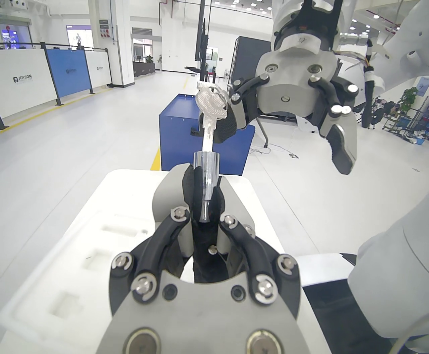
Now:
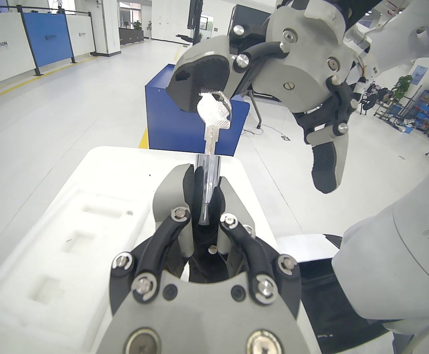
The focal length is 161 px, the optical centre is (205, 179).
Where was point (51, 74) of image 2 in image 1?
[71, 104]
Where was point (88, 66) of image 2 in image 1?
[105, 96]
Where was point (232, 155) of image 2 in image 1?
[240, 174]
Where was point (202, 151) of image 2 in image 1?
hidden
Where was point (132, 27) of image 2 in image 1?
[144, 61]
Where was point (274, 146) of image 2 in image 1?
[282, 164]
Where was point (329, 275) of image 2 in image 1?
[348, 298]
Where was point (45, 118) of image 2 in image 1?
[64, 144]
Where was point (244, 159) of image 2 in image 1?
[253, 178]
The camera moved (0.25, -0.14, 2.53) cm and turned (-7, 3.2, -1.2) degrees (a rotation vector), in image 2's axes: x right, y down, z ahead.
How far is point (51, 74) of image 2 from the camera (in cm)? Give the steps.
In image 1: (71, 104)
Lens distortion: too large to triangulate
Depth by eye ~ 297.1 cm
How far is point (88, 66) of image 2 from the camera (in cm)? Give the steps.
In image 1: (105, 96)
Lens distortion: too large to triangulate
Depth by eye ~ 364.8 cm
